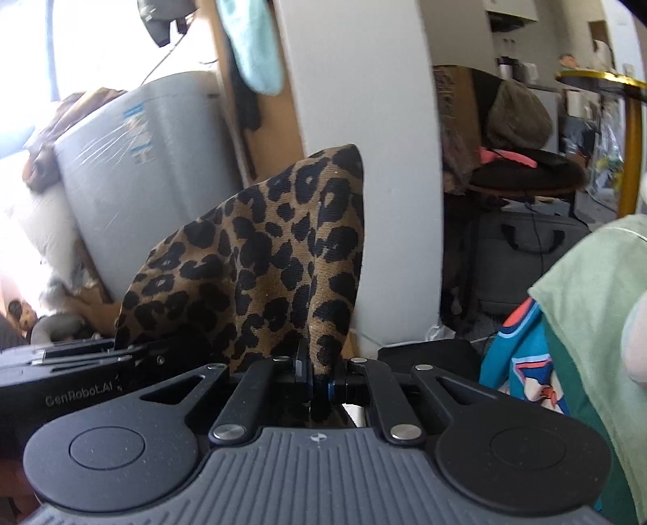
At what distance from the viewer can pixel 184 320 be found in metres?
0.166

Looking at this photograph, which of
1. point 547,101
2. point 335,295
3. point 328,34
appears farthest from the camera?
point 547,101

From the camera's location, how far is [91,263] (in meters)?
0.767

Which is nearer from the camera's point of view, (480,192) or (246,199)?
(246,199)

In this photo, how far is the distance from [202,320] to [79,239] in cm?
89.4

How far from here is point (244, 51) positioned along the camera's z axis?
55.3 cm

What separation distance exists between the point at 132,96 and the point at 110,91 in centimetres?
51.7

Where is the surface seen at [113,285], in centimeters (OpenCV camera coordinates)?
(-66.0, 3.3, 79.3)

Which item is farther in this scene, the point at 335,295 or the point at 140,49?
the point at 140,49

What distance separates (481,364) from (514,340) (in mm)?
233

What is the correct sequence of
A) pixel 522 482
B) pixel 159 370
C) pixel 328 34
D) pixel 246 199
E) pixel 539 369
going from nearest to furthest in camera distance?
pixel 522 482 → pixel 159 370 → pixel 246 199 → pixel 539 369 → pixel 328 34

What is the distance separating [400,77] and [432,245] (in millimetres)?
316

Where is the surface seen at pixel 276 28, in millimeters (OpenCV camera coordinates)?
(-109, -606, 549)

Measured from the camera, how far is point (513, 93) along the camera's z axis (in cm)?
70.0

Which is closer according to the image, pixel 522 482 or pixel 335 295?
pixel 522 482

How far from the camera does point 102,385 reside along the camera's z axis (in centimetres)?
9.5

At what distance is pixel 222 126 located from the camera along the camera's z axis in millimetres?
818

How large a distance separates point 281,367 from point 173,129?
0.698 meters

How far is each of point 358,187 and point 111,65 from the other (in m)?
1.301

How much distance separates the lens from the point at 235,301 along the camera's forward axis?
0.586 ft

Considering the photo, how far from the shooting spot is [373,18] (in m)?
0.343

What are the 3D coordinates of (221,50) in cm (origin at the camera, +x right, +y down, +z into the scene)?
(-27.0, -60.9, 61.6)

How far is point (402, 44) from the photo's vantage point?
1.197ft
